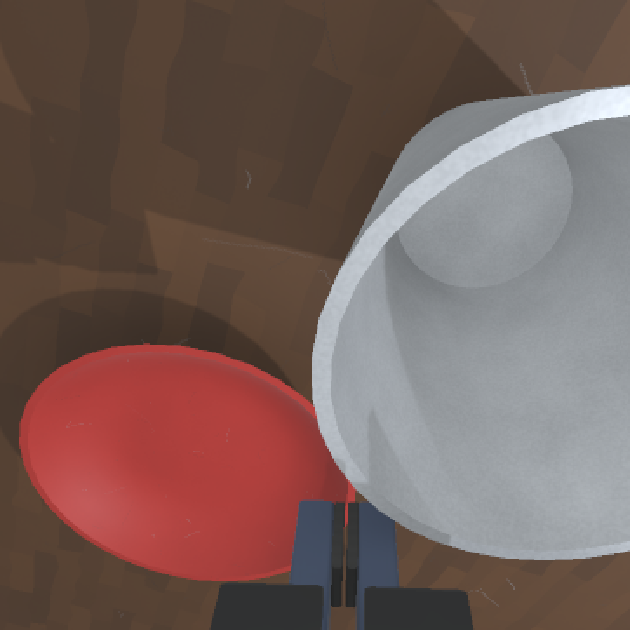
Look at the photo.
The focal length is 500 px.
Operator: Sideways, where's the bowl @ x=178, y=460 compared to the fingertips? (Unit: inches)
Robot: 3 inches to the left
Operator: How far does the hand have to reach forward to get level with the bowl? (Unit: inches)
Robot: 3 inches
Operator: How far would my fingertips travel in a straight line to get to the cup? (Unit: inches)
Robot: 3 inches
